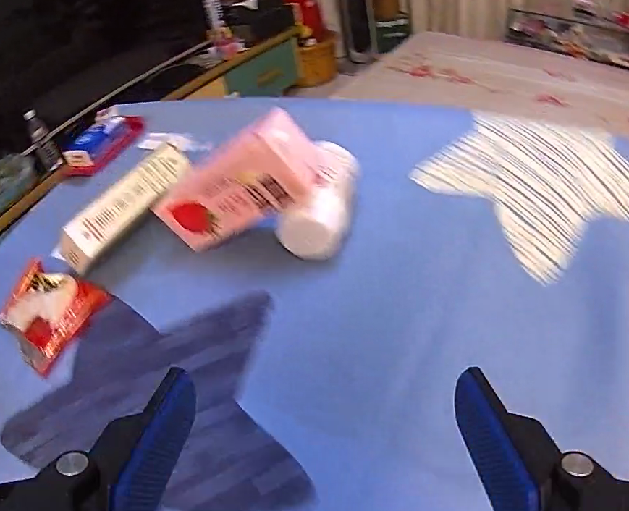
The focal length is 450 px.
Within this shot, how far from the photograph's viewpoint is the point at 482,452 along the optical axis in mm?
87

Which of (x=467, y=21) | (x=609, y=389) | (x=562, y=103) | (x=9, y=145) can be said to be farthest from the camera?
(x=467, y=21)

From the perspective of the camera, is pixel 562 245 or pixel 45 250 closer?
pixel 562 245

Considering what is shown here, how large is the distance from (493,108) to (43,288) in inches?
62.34

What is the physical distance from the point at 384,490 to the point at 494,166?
10.07 inches

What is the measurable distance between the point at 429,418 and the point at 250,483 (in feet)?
0.32

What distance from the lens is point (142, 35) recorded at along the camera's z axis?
1675 mm

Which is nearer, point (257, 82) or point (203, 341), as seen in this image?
point (203, 341)

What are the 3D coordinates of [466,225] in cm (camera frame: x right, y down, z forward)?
(10.8, -2.2, 30.4)

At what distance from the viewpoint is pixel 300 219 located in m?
0.28

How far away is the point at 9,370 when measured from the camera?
0.28 meters

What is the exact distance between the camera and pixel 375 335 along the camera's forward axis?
10.04 inches

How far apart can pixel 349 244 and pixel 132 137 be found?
0.35m

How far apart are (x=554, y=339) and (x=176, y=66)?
2.00 meters

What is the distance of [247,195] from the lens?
0.28 m

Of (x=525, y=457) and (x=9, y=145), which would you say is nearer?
(x=525, y=457)

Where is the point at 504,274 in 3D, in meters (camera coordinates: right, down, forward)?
(0.122, 0.012, 0.268)

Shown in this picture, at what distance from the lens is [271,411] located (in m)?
0.23

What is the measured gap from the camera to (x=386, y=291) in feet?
0.91

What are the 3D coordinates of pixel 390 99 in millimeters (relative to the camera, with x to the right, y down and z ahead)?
(305, -632, 1708)

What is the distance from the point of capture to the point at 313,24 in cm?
217.8

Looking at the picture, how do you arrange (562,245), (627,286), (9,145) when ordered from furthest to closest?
(9,145) > (562,245) > (627,286)

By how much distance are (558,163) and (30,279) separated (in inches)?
17.79
